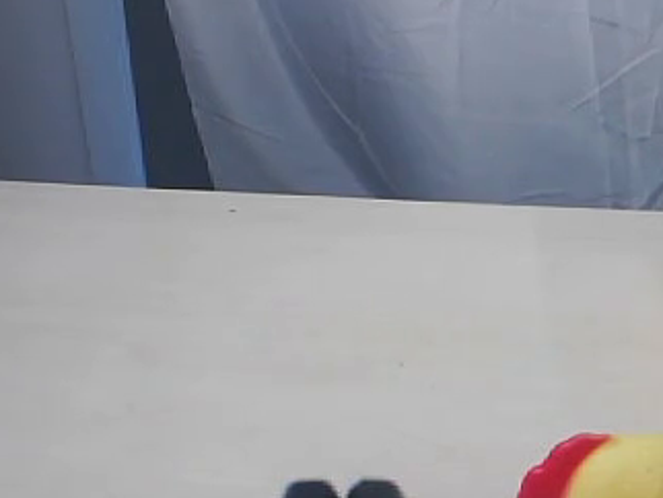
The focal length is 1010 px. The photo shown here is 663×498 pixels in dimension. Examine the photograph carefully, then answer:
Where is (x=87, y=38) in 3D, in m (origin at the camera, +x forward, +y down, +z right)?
(1.076, -0.221, -0.256)

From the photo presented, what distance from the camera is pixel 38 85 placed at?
1.135 metres

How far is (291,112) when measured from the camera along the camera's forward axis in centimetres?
96.1

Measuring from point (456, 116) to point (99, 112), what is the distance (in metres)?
0.447

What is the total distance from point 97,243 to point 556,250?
11.46 inches

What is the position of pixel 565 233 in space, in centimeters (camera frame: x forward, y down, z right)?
(65.3, -1.0, 15.1)

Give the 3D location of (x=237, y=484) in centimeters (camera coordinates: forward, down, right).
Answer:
(43.4, 10.2, -4.0)

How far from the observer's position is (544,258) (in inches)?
24.45

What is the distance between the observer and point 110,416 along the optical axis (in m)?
0.480

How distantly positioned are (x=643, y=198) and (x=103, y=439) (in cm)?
54.7

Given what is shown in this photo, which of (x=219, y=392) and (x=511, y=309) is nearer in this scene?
(x=219, y=392)

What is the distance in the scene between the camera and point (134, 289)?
0.596 meters

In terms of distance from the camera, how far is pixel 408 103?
2.897 ft

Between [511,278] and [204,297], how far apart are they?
0.591ft

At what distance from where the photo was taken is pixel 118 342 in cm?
54.1

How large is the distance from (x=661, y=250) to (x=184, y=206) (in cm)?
31.7

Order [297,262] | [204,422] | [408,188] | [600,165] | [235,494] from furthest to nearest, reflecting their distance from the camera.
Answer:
[408,188] → [600,165] → [297,262] → [204,422] → [235,494]

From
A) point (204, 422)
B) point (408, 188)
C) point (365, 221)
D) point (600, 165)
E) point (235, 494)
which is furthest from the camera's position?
point (408, 188)

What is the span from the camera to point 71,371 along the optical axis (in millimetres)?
518

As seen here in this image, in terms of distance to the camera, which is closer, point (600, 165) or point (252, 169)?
point (600, 165)

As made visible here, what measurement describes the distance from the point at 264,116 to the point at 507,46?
0.265 metres

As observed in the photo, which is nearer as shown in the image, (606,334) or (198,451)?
(198,451)

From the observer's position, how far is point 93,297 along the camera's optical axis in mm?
587
